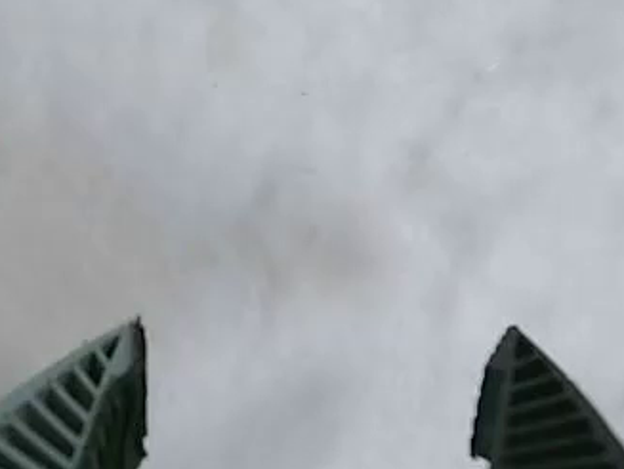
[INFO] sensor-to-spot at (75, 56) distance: 14.4 cm
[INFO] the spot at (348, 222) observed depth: 14.8 cm
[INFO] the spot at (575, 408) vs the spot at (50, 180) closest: the spot at (575, 408)
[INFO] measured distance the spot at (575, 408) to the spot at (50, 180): 8.9 cm
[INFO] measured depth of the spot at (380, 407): 14.9 cm
